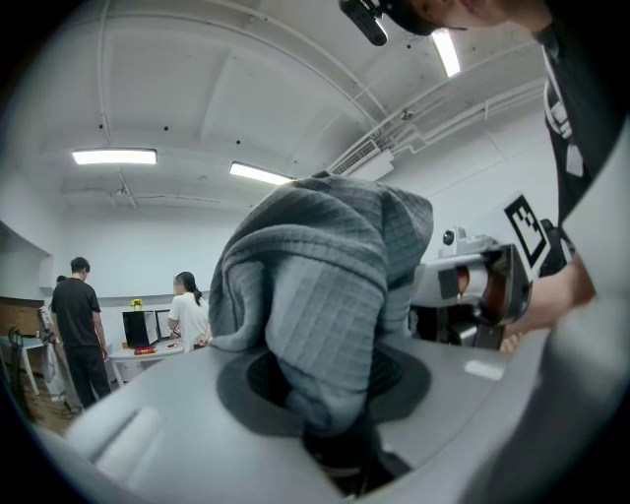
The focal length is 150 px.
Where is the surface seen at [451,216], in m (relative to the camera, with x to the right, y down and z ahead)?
(2.114, -0.562, 1.847)

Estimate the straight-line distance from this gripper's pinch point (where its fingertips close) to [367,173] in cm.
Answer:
271.8

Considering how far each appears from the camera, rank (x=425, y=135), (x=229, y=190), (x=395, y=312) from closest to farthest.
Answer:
(x=395, y=312) < (x=425, y=135) < (x=229, y=190)

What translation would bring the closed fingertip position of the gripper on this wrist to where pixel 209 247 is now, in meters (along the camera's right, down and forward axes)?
(-2.046, -0.127, 2.319)

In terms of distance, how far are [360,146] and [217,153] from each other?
2.111 m

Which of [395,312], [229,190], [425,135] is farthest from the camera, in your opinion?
[229,190]

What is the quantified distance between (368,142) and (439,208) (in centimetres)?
153.5

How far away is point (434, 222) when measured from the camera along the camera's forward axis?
6.702 feet

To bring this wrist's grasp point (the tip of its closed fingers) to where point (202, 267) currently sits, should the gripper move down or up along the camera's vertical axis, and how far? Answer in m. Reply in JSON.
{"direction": "down", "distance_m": 0.232}

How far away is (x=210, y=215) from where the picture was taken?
2549mm

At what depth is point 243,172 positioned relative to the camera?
1.713 meters

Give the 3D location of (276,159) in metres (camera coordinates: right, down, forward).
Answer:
(-0.720, -1.591, 2.287)

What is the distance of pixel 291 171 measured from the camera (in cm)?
257.4

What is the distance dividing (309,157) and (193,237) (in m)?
2.608

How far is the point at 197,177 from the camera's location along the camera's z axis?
200.6 cm

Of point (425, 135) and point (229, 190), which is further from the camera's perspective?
point (229, 190)

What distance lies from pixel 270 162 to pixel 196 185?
4.702 feet

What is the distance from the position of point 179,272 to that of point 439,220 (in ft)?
14.576

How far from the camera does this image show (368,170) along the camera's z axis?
222.3cm

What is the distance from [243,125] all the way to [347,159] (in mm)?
1639

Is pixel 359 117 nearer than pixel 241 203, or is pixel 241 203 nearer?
pixel 359 117

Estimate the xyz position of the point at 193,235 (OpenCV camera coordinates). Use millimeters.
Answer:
(-2302, -292, 2276)

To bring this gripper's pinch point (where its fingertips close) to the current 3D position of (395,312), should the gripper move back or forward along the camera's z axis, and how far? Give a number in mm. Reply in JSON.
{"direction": "back", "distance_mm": 29}

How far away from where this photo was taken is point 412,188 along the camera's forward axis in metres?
2.266

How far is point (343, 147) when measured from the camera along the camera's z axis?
235.9 cm

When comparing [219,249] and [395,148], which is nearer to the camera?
[395,148]

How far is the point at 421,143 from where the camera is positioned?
65.28 inches
